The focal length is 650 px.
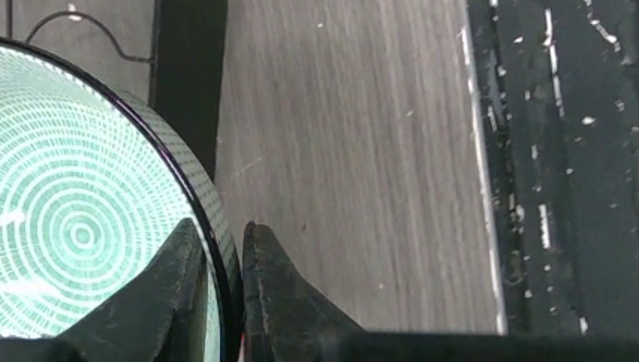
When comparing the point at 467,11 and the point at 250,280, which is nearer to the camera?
the point at 250,280

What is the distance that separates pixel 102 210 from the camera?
16.7cm

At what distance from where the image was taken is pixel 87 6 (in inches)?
11.79

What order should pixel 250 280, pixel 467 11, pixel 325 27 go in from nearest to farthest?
pixel 250 280 < pixel 467 11 < pixel 325 27

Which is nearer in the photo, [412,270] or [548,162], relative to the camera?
[548,162]

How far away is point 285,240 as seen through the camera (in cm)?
30.1

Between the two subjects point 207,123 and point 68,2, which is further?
point 68,2

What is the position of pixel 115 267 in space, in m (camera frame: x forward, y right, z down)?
(0.171, -0.056, 0.024)

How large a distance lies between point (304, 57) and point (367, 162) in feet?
0.172

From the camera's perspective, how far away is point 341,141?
0.281 meters

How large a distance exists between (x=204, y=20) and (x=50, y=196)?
0.108m

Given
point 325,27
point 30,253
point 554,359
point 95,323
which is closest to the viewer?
point 554,359

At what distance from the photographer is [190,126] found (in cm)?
25.3

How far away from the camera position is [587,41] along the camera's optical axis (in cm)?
24.0

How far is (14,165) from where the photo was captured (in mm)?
162

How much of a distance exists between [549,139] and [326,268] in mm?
108

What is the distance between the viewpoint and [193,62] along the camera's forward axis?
24.4 cm

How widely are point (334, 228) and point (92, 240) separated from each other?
138 millimetres

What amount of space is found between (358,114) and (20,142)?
0.498 ft

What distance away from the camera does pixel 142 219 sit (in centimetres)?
16.4

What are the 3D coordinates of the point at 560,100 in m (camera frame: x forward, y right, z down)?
(0.248, 0.086, -0.029)

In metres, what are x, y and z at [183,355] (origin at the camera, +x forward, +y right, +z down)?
(0.070, -0.015, 0.019)

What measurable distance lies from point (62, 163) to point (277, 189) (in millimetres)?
144
